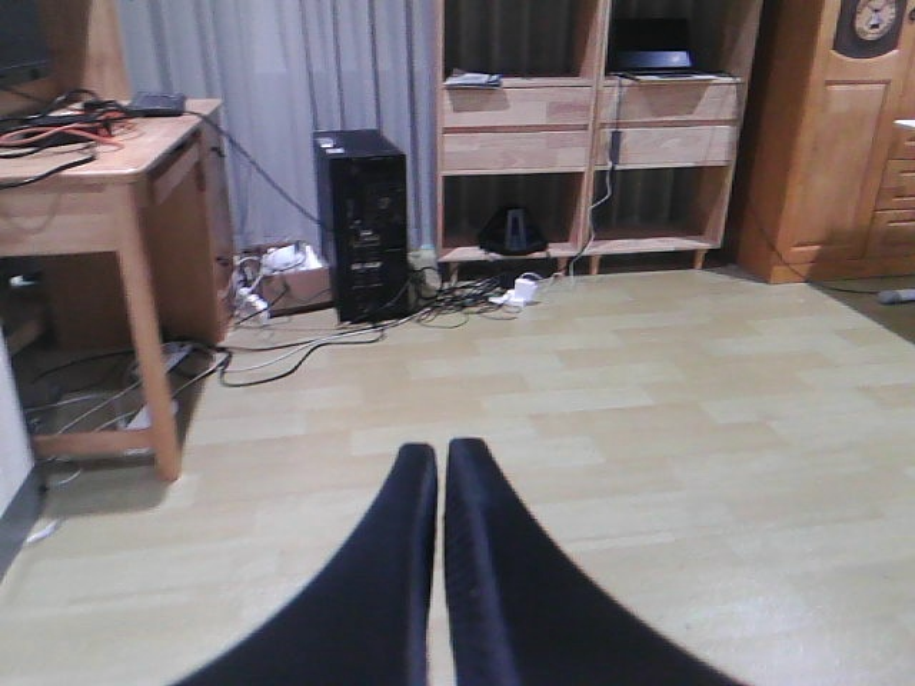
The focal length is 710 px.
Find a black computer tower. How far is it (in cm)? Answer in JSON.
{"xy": [365, 220], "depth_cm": 231.4}
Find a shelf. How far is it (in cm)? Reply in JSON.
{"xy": [594, 136], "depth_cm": 262.0}
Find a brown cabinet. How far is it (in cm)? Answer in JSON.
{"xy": [829, 136], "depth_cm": 259.1}
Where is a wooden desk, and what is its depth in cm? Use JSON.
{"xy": [122, 177], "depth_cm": 137.4}
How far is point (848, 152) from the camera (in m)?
2.63
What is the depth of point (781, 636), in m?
1.23
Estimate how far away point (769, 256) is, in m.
2.79
